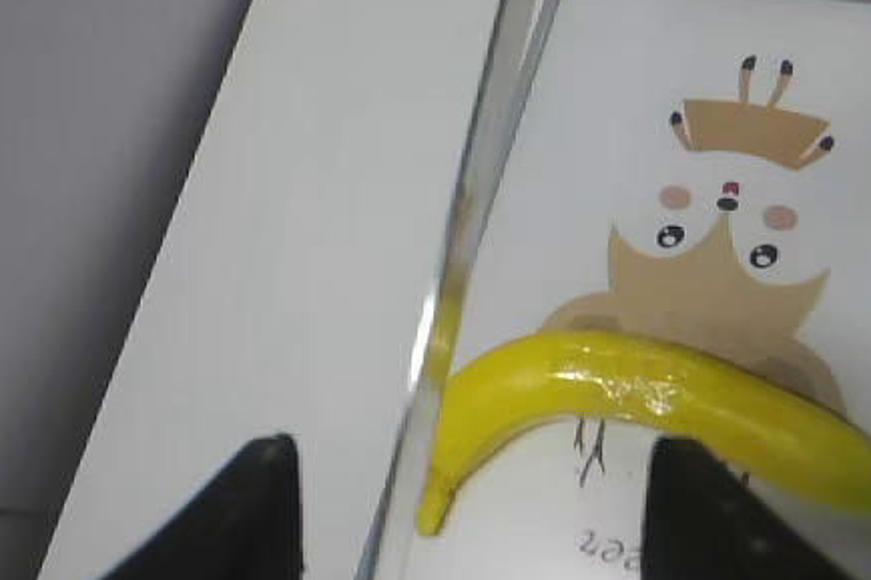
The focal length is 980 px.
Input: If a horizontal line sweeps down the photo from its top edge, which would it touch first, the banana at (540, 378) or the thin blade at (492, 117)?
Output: the thin blade
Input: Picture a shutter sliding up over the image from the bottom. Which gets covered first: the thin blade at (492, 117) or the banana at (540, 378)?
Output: the banana
